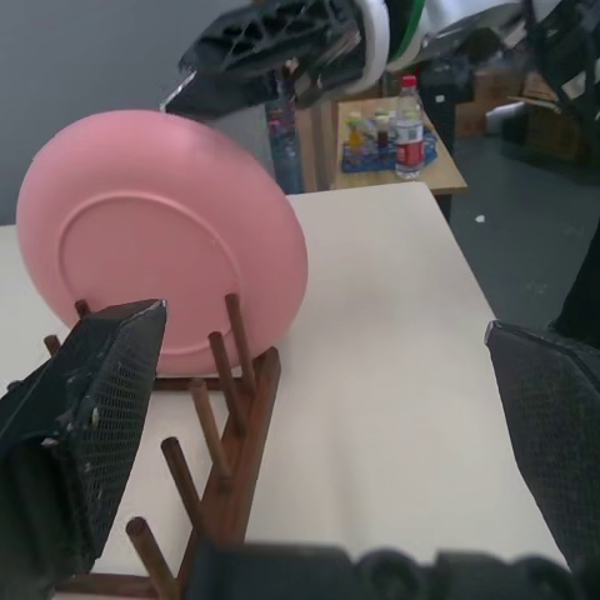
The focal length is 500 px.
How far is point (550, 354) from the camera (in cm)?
7.8
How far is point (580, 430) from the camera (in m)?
0.071
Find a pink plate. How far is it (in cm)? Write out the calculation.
Position in the image: (143, 205)
Edge pixels: (29, 169), (297, 308)
Size in the image = √((297 - 29)² + (308 - 169)²) = 302 px
True size ≈ 16.9 cm
Distance from the camera = focal length · true size / size in the image = 500 · 16.9 / 302 = 28.0 cm
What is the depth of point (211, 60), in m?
0.221
